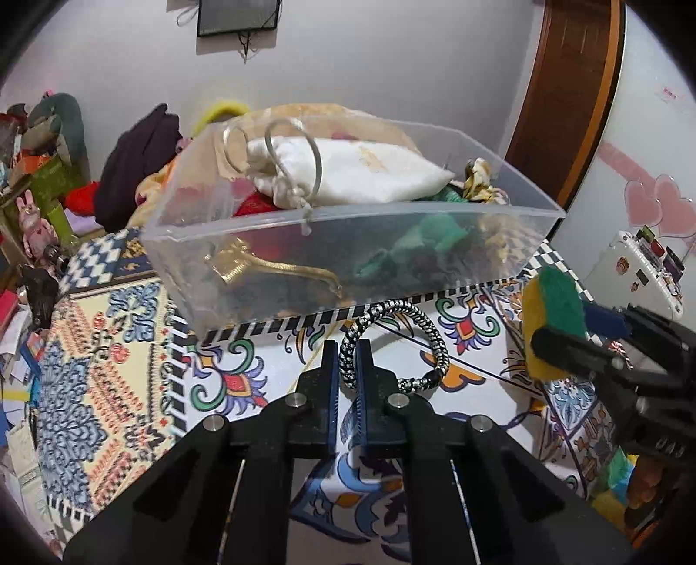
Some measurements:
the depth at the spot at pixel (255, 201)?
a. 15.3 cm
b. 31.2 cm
a
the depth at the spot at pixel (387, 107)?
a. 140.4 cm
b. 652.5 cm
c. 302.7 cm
a
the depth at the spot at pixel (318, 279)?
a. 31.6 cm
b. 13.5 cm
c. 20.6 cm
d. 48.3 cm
b
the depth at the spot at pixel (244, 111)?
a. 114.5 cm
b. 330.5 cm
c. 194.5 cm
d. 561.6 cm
a
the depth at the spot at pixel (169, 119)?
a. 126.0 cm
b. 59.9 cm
b
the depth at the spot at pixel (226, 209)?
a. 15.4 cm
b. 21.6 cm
b
